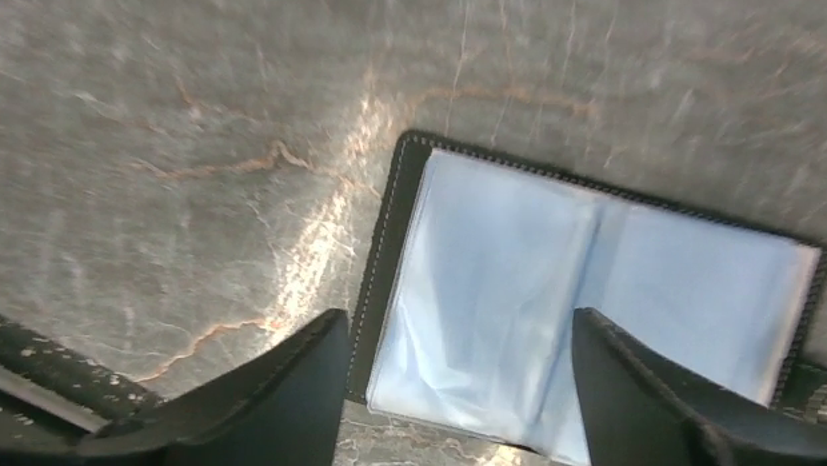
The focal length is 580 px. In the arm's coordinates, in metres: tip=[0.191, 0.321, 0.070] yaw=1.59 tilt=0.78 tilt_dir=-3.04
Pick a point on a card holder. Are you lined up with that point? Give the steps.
Card holder: at (512, 242)
Going straight down, the gripper lands at: (475, 285)
Gap right in the image ≈ 0.013 m
Gap up in the image ≈ 0.016 m
Image right, in the arm's axes = (cos(yaw), sin(yaw)) = (cos(1.59), sin(1.59)) = (-0.019, 1.000)
Image up, in the arm's axes = (-sin(yaw), cos(yaw)) = (-1.000, -0.019)
Move = gap right × image right + gap up × image up = 0.013 × (-0.019, 1.000) + 0.016 × (-1.000, -0.019) = (-0.016, 0.013) m
New position = tip + move = (0.191, 0.321) + (-0.016, 0.013) = (0.175, 0.334) m
Distance to move = √((-0.016)² + 0.013²) = 0.021 m
Lined up (within 0.02 m)? 0.021 ≥ 0.02, so no
